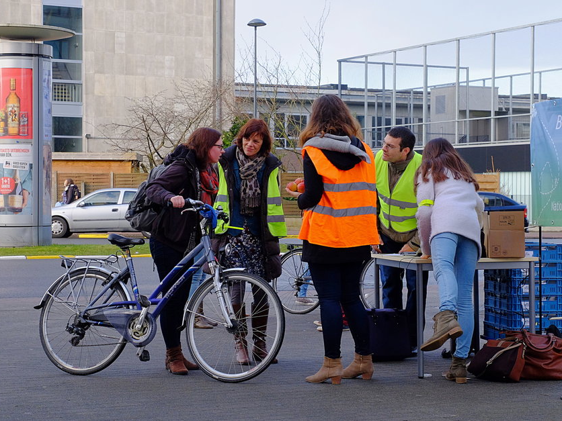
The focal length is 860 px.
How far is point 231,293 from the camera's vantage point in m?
6.38

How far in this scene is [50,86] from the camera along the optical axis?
64.0 ft

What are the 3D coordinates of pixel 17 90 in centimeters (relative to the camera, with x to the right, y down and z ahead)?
(-587, -268, 1905)

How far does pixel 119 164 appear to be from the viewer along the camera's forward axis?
3826cm

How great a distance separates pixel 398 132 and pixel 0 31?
45.6 ft

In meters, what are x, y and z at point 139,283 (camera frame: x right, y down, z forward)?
(-2.14, 1.11, 12.95)

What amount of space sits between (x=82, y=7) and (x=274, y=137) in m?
18.4

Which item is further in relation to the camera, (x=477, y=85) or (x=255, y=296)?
(x=477, y=85)

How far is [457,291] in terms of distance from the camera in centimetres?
629

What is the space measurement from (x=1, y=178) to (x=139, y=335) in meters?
13.9

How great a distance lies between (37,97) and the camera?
19.2 meters

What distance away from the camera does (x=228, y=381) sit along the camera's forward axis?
6.13 metres

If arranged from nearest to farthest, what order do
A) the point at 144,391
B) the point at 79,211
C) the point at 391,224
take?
the point at 144,391 → the point at 391,224 → the point at 79,211

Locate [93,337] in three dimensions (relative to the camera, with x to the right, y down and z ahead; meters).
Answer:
(-1.41, 0.96, 6.43)

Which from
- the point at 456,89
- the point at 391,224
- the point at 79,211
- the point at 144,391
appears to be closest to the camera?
the point at 144,391

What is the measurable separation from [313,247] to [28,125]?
14.3 meters

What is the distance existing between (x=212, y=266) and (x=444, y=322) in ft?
5.59

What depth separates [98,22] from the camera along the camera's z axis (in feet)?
155

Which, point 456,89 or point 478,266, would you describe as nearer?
point 478,266

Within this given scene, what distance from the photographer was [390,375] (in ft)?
21.5

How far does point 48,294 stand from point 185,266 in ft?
3.49

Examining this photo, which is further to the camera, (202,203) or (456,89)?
(456,89)

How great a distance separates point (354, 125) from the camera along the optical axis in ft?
20.4
